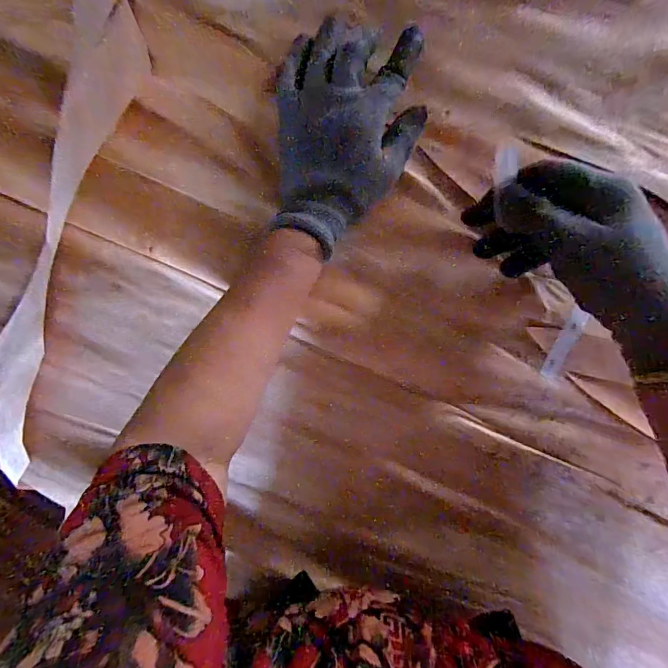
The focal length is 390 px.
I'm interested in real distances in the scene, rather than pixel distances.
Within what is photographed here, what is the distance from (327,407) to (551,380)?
0.187m

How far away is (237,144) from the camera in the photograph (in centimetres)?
31.1

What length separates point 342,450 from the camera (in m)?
0.358

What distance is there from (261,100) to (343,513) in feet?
1.181

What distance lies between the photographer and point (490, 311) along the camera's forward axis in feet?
1.046

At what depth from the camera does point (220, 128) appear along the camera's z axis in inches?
12.27

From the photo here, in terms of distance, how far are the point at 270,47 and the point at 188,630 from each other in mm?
379

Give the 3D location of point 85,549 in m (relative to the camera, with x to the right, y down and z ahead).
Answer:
(-0.120, 0.103, 0.184)

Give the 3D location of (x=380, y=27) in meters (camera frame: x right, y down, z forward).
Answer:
(0.035, -0.232, 0.285)

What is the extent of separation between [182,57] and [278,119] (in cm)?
10.3

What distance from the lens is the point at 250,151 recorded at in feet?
1.013

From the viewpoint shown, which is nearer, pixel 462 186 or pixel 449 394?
pixel 462 186

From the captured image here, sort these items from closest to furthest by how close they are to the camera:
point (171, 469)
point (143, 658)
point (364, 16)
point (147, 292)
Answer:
point (143, 658)
point (171, 469)
point (364, 16)
point (147, 292)

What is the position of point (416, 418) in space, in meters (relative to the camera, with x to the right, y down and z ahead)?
(0.071, 0.072, 0.342)

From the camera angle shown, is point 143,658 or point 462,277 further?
point 462,277

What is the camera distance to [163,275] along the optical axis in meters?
0.343

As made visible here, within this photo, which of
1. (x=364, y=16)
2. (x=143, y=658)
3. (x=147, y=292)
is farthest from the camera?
(x=147, y=292)

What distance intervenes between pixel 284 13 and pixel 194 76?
8.7 centimetres

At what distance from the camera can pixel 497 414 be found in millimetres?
331

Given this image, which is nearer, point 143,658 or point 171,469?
point 143,658

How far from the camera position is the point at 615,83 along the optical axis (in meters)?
0.292

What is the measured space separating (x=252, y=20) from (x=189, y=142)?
4.16 inches

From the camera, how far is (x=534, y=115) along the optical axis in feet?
0.974
